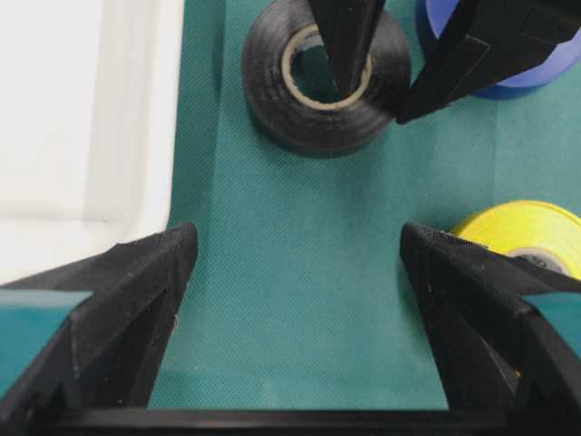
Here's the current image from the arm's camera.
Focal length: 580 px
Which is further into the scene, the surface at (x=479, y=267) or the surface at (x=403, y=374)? The surface at (x=403, y=374)
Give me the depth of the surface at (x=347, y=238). 24.6 centimetres
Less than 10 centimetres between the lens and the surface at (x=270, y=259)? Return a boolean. False
